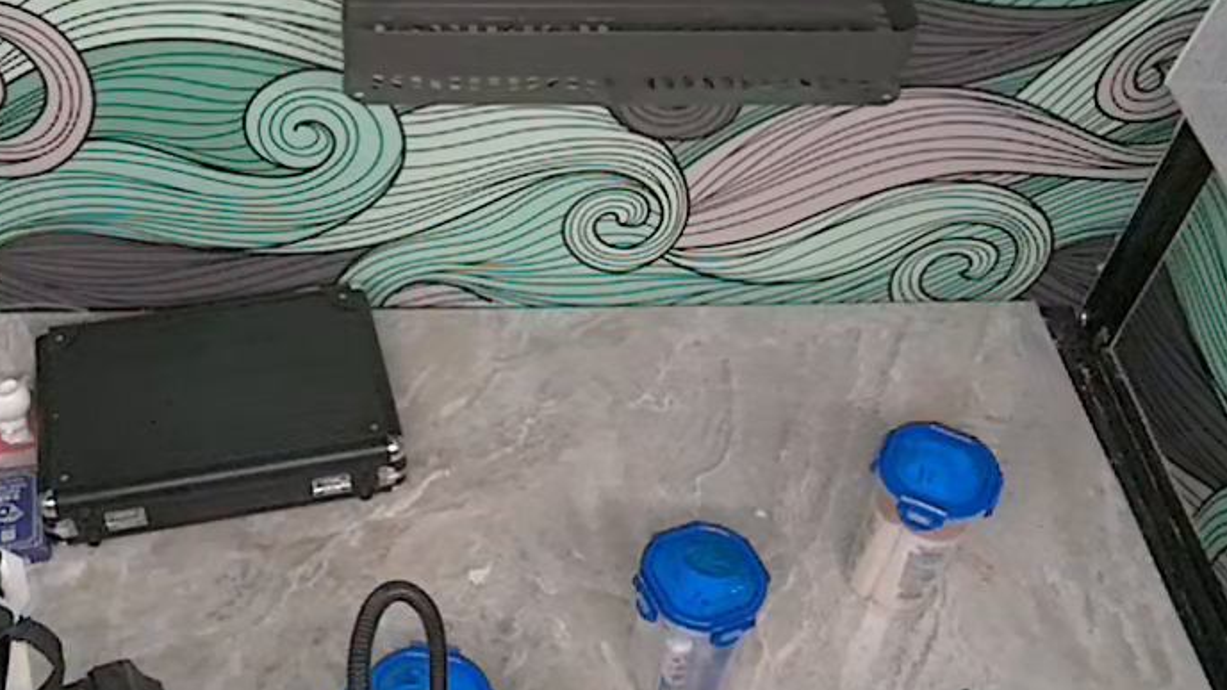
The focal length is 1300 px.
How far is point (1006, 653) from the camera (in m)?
1.00
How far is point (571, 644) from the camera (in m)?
1.02
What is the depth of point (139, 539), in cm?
106.3
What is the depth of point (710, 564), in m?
0.89
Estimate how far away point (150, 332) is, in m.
1.16
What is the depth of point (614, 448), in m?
1.14
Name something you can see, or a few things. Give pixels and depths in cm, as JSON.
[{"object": "black ribbed case", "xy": [288, 403], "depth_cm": 106.6}, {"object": "far jar blue lid", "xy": [938, 476], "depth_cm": 93.6}, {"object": "white pink small bottle", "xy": [0, 457], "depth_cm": 112.4}]
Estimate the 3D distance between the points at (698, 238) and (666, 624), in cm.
47.7
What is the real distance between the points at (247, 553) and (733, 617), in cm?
41.2
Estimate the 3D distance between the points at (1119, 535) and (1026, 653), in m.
0.16
